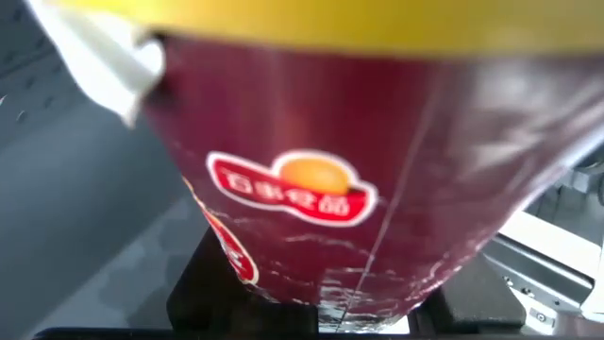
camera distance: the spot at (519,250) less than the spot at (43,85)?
No.
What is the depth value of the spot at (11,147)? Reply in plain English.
Measured from the camera, the spot at (11,147) is 264 mm away.
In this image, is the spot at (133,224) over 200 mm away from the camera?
Yes.
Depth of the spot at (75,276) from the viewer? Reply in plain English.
The spot at (75,276) is at a depth of 221 mm.
